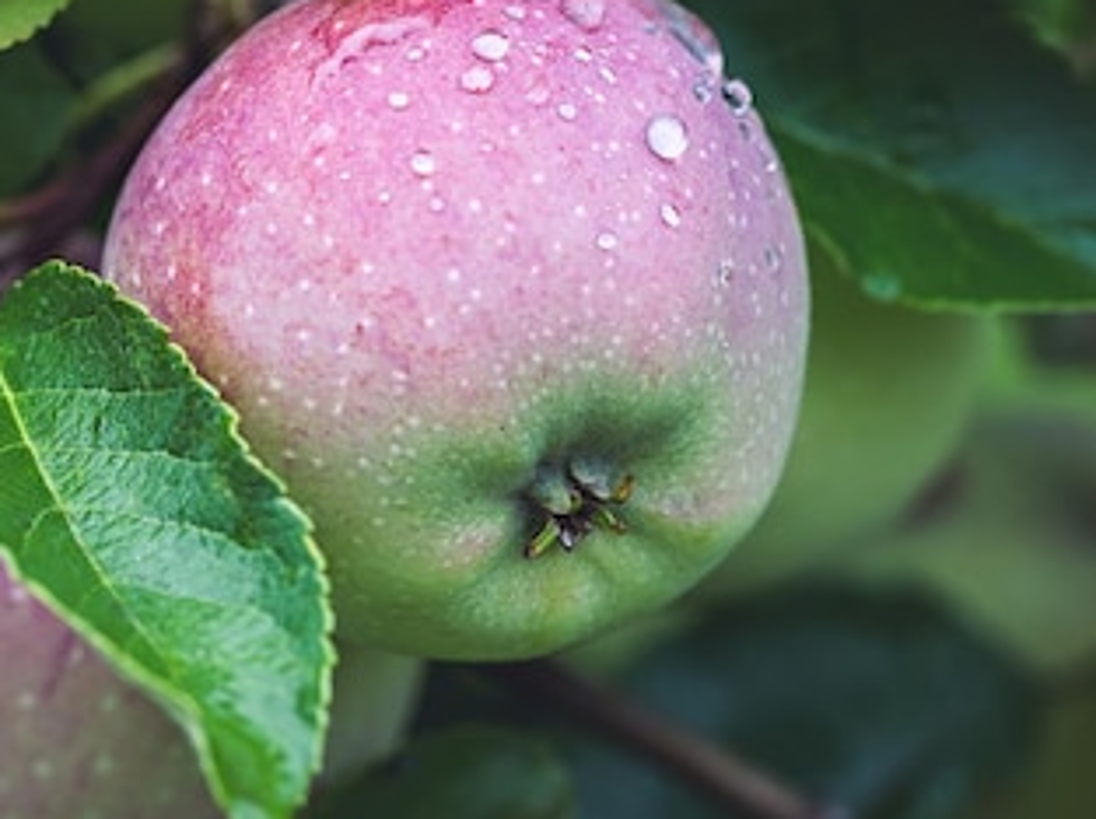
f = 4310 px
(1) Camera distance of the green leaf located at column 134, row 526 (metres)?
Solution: Somewhere near 0.42 m.
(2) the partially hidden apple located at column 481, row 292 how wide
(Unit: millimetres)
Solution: That'd be about 71 mm.
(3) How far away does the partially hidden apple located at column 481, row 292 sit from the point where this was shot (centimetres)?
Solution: Roughly 43 cm from the viewpoint.
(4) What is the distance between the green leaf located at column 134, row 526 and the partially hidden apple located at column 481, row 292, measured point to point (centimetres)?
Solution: Around 4 cm.
